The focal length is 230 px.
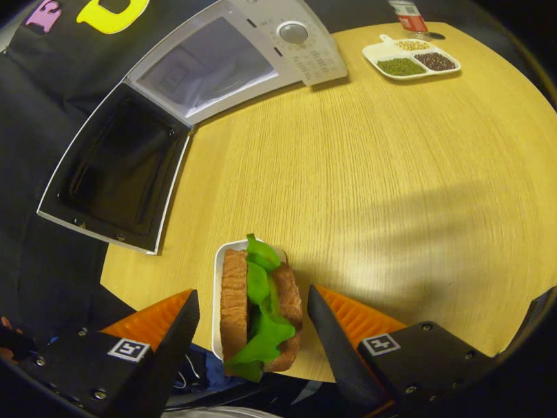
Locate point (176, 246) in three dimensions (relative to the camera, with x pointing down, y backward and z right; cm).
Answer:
(8.0, -36.3, -18.2)

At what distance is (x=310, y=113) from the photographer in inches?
12.92

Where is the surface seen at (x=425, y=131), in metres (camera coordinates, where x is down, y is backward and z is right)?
(-0.108, -0.222, 0.192)

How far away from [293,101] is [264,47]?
0.13 m

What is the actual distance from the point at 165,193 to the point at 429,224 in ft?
1.45

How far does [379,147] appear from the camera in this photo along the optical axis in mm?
250

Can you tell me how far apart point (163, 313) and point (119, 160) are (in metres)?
0.36

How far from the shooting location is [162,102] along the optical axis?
15.72 inches

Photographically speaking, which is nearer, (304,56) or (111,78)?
(304,56)

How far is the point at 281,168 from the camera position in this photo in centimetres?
31.5

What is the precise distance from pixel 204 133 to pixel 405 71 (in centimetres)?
44.4

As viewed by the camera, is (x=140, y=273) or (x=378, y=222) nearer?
(x=378, y=222)

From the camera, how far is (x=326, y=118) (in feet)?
1.01

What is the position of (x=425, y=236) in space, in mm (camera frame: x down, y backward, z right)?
(33, -189, 151)

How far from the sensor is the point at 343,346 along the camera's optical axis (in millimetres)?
81

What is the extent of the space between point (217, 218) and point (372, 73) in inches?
15.36

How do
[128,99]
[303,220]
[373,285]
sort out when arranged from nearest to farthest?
[373,285], [303,220], [128,99]

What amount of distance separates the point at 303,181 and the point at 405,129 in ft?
0.53

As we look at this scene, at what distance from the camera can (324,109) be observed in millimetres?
318

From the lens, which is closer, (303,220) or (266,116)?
(303,220)

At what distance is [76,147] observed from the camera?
0.24 meters

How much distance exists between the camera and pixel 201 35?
9.88 inches

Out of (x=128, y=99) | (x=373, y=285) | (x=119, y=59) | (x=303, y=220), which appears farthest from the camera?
(x=119, y=59)
